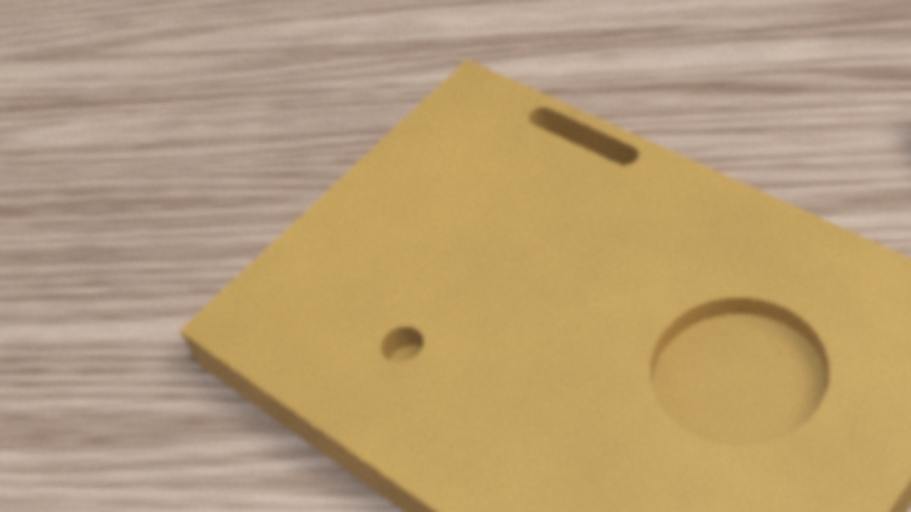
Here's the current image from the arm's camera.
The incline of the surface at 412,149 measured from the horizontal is 0 deg.
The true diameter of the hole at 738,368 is 5.2 centimeters.
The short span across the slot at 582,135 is 1.0 centimeters.
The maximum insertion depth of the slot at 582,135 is 1.3 centimeters.
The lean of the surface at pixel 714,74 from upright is 90 deg.
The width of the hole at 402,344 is 1.4 centimeters.
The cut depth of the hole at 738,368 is 0.9 centimeters.
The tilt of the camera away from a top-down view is 41 deg.
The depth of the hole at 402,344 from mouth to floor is 1.1 centimeters.
